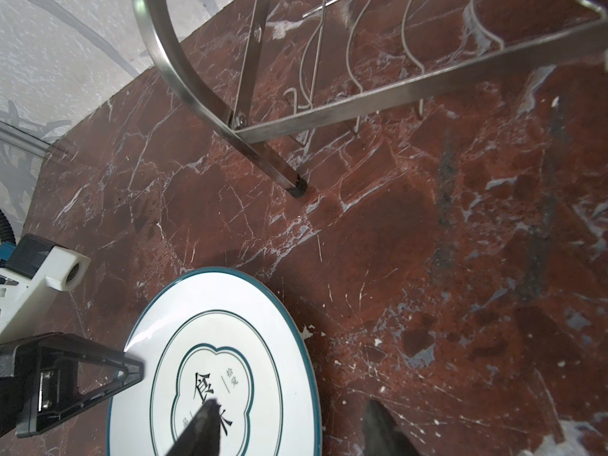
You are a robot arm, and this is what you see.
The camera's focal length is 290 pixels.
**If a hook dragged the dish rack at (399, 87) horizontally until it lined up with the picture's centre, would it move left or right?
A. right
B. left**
B

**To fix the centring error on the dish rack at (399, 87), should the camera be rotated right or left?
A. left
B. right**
B

